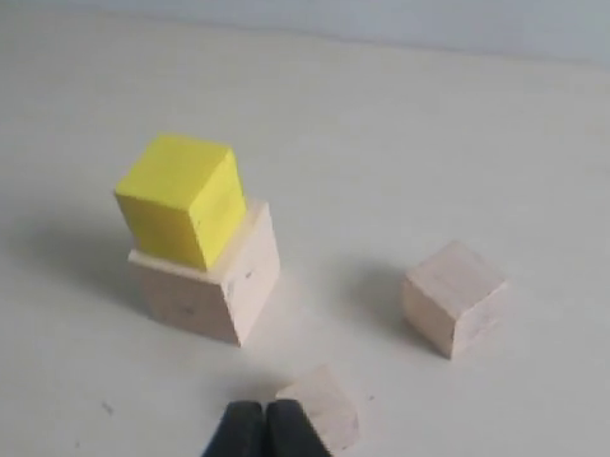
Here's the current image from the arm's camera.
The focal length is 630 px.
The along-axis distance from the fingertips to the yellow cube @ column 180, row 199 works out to 290mm.
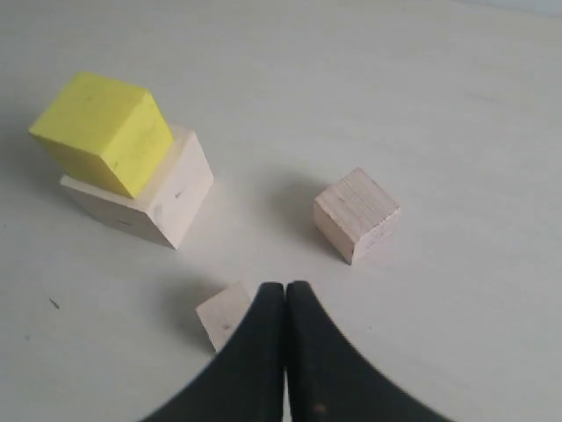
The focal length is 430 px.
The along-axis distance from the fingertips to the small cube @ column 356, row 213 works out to 209mm.
